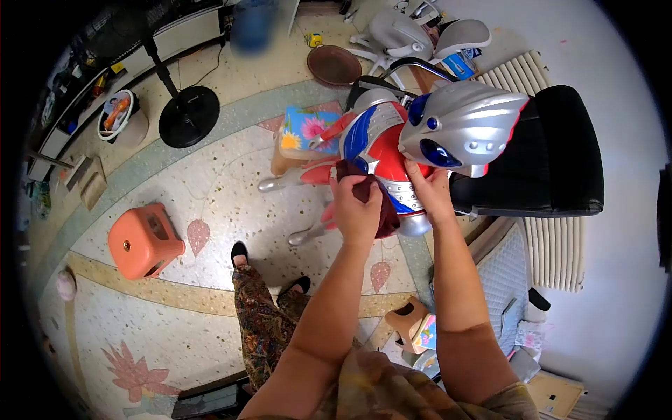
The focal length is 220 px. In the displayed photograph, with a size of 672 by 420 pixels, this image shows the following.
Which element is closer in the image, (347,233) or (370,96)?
(347,233)

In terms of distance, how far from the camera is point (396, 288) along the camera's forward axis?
4.401ft

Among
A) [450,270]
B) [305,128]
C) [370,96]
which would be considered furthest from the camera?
[305,128]

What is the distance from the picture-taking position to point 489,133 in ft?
0.59

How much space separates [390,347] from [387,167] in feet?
4.63

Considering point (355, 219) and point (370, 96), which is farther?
point (370, 96)

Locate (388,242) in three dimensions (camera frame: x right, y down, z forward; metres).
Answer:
(0.245, 0.145, 1.262)

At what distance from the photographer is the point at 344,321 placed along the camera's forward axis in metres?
0.27

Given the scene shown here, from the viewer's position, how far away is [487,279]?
110.9 cm

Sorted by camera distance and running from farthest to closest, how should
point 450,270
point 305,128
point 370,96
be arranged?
point 305,128
point 370,96
point 450,270

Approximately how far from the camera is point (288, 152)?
847 millimetres

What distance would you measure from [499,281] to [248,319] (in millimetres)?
1442

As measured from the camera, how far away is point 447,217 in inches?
11.85

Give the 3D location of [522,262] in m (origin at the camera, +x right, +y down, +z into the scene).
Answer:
(1.397, 0.356, 1.266)

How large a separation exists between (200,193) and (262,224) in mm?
379

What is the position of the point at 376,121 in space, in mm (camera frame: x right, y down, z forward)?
(50, -166, 340)

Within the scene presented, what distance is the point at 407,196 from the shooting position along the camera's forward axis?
13.78 inches

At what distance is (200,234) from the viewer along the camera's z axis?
909mm

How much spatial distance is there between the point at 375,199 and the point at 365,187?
0.03 m

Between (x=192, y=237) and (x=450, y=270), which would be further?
(x=192, y=237)

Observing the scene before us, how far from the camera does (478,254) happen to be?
117.8 cm

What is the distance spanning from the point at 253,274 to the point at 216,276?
0.28m

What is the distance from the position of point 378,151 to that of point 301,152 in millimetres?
577
